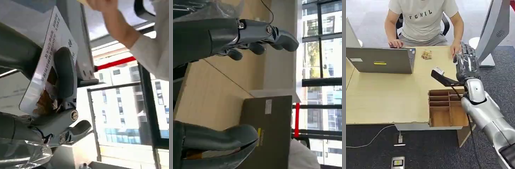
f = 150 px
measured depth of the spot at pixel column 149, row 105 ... 3.25 meters
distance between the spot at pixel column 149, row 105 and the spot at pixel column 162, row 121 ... 0.38 meters
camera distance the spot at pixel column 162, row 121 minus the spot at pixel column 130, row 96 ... -0.52 meters
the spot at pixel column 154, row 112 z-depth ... 3.21 meters
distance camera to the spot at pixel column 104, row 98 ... 3.99 meters
